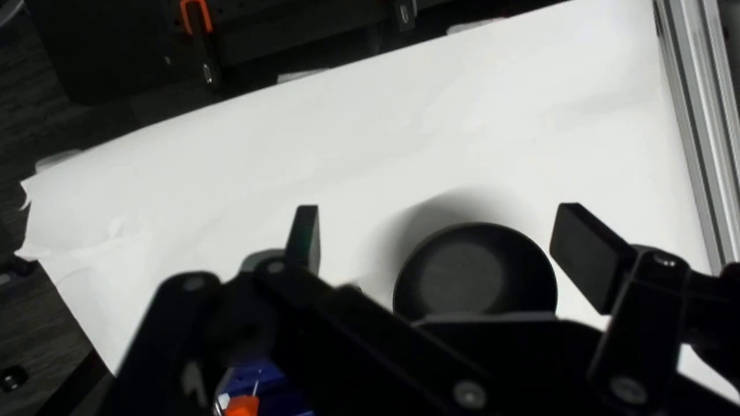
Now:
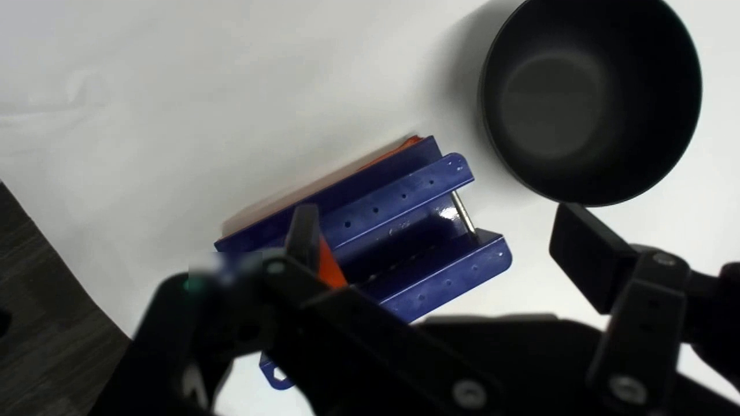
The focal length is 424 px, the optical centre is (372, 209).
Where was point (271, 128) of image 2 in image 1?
hidden
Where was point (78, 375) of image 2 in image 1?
hidden
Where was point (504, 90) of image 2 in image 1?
[435, 273]
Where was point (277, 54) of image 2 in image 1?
[267, 220]
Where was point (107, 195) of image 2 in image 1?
[130, 303]
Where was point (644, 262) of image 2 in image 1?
on the gripper
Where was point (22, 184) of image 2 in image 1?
[73, 288]
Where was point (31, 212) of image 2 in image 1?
[77, 308]
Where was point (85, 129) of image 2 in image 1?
[121, 256]
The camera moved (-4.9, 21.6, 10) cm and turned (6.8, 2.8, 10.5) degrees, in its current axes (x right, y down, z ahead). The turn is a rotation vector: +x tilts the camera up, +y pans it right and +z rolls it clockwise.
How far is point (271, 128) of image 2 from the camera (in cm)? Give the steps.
Same point in image 1: hidden, so can't triangulate
Depth by eye ≈ 34.8 cm
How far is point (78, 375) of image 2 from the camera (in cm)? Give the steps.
Same point in image 1: hidden, so can't triangulate
Depth by eye ≈ 116.3 cm
